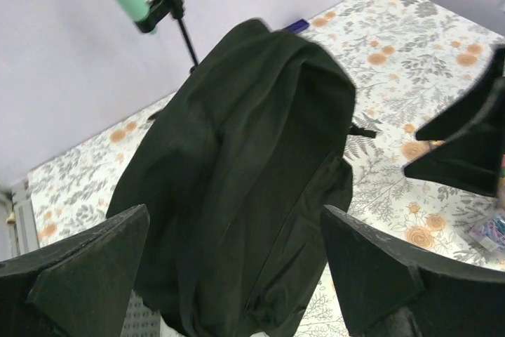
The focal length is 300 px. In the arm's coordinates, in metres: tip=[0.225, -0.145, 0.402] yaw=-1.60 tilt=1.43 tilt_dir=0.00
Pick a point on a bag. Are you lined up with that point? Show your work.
Bag: at (244, 175)
Spot straight below the gripper: (266, 290)
Error right in the picture ≈ 0.005 m (measured in the arm's xy plane; from this camera angle, the point appears left of the landing spot)
Error up in the picture ≈ 0.032 m
Picture right, in the arm's axes = (cos(yaw), sin(yaw)) = (cos(-1.60), sin(-1.60)) = (-0.029, -1.000)
Picture up, in the arm's axes = (-sin(yaw), cos(yaw)) = (1.000, -0.029)
Move = error right × picture right + error up × picture up = 0.005 × (-0.029, -1.000) + 0.032 × (1.000, -0.029) = (0.032, -0.006) m
Goal = tip + move = (0.225, -0.145) + (0.032, -0.006) = (0.257, -0.151) m
Distance to move = √(0.032² + (-0.006)²) = 0.033 m
Lined up (within 0.02 m)? 0.033 ≥ 0.02, so no
